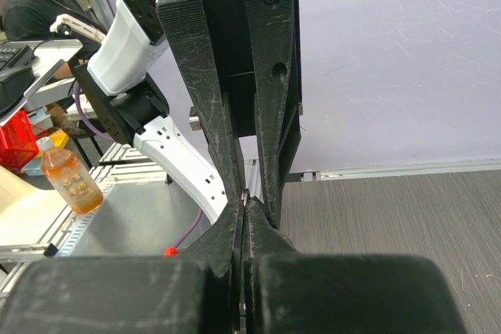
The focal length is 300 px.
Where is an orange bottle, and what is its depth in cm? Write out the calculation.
Pixel: (63, 168)
Edge pixels: (41, 138), (92, 209)
Apparent size = sqrt((92 - 41)^2 + (209 - 138)^2) = 87 px
Real size: about 20.1 cm
Distance = focal length * real size / apparent size = 300 * 20.1 / 87 = 69.3 cm
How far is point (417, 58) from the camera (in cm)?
58.1
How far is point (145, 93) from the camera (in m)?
0.460
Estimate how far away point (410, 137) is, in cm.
69.1
